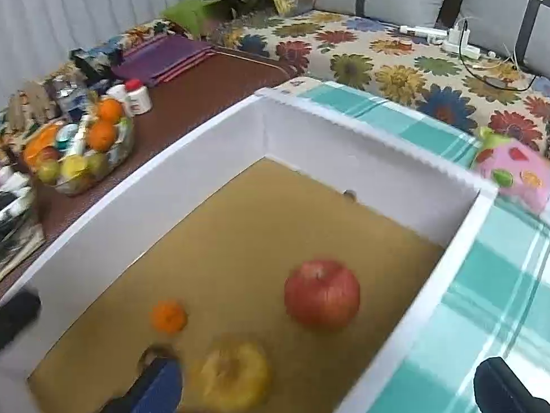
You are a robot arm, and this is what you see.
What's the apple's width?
0.067 m
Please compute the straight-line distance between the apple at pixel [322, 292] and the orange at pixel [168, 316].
0.157 m
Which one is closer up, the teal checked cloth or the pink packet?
the teal checked cloth
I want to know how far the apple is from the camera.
0.289 m
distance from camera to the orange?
0.316 m
